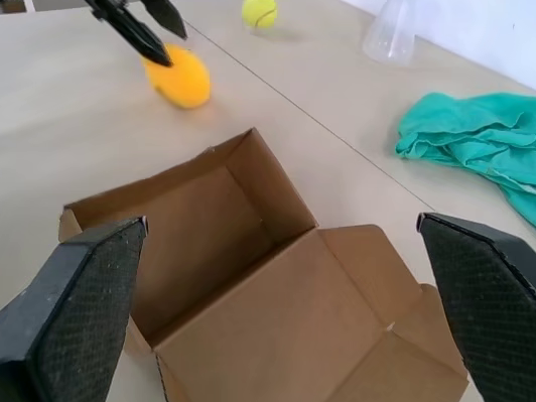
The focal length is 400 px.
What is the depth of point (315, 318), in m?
0.258
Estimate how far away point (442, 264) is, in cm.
9.0
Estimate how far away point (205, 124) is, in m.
0.441
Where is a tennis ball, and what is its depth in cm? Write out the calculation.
Position in the image: (259, 7)
Endpoints: (242, 10), (277, 10)
Span in the image = 277 − 242 = 35 px
Real span ≈ 5.6 cm
Distance = focal length × real span ÷ span in the image = 400 × 5.6 ÷ 35 = 64.0 cm
